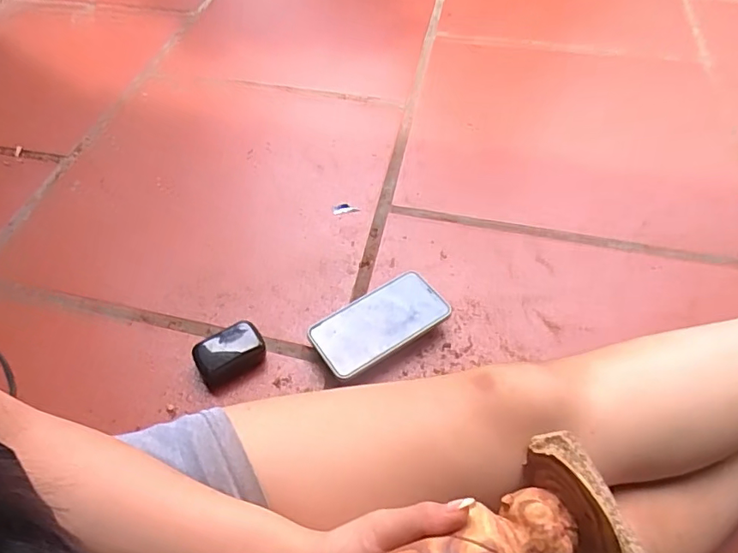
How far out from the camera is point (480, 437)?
1.185 ft

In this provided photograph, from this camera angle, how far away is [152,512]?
31.3 centimetres

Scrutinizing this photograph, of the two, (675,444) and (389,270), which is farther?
(389,270)

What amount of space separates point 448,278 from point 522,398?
0.30 meters

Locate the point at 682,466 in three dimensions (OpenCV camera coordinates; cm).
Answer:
(24.1, 14.7, 41.5)

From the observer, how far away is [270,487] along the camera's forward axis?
347 mm

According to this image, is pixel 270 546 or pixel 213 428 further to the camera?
pixel 213 428

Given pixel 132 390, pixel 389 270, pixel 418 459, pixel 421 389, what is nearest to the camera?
pixel 418 459

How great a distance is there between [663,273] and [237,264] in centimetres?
55.1

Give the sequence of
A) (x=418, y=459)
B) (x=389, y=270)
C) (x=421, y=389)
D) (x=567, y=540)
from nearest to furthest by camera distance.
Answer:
(x=567, y=540)
(x=418, y=459)
(x=421, y=389)
(x=389, y=270)

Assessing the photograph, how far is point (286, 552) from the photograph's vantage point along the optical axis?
12.21 inches

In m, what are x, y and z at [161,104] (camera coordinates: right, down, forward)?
(-0.371, -0.308, 0.885)

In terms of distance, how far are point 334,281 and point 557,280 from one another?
283 mm

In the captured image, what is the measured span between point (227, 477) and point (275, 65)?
1.17m

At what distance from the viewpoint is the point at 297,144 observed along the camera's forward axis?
2.674 ft

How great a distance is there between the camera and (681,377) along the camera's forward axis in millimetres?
426

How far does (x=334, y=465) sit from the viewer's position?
35.4cm

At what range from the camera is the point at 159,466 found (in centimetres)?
34.0

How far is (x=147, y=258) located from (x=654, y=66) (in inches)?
40.10

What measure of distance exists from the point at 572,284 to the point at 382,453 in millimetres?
413

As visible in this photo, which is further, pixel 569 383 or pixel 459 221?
pixel 459 221

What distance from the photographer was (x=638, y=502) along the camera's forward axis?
0.41 metres

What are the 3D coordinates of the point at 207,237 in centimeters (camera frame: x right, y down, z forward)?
(-22.7, -5.4, 69.6)
